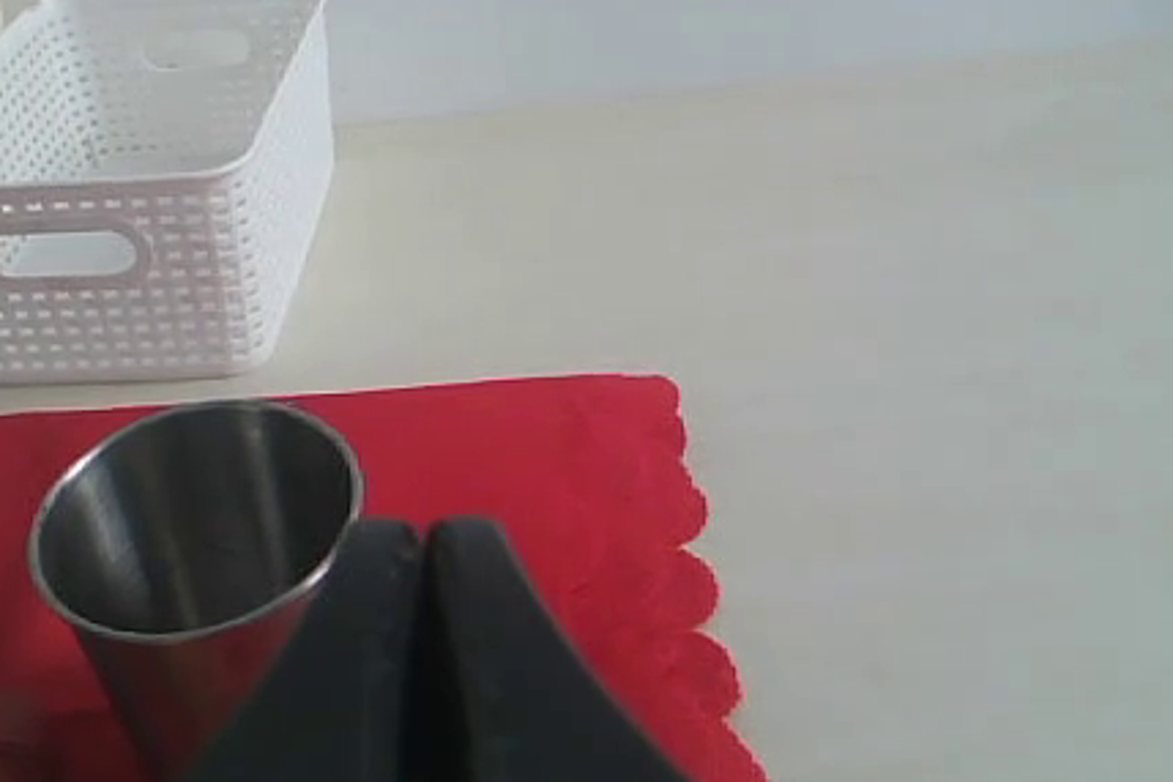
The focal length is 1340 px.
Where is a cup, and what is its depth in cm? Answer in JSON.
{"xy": [198, 556], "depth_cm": 36.0}
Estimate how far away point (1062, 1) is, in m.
0.677
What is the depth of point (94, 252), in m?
0.476
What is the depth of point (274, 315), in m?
0.518
